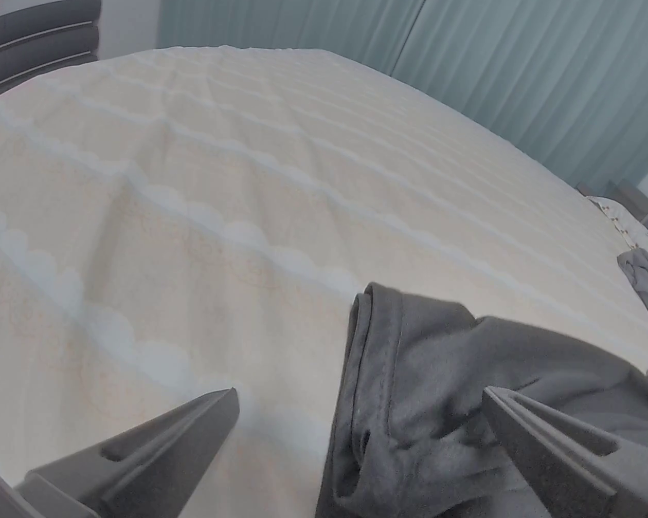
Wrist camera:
what depth is pixel (215, 143) at
Use a full sentence.
From where the picture was taken, pixel (215, 143) is about 0.203 m away.
How much distance separates the camera from pixel (377, 124)? Use a full sentence.
The depth of pixel (377, 124) is 0.369 m.
I want to know how far pixel (295, 345) is from the camera. Use a full sentence.
The z-distance from the camera to pixel (295, 345) is 0.116 m.
Which one is more in the foreground, pixel (499, 234) or pixel (536, 107)? Use a full sentence.
Out of pixel (499, 234) and pixel (536, 107), closest to the camera is pixel (499, 234).
I need to know which of pixel (307, 65) and pixel (199, 299) is farther from the camera. Use a full sentence.
When pixel (307, 65) and pixel (199, 299) are compared by camera distance, the farther is pixel (307, 65).
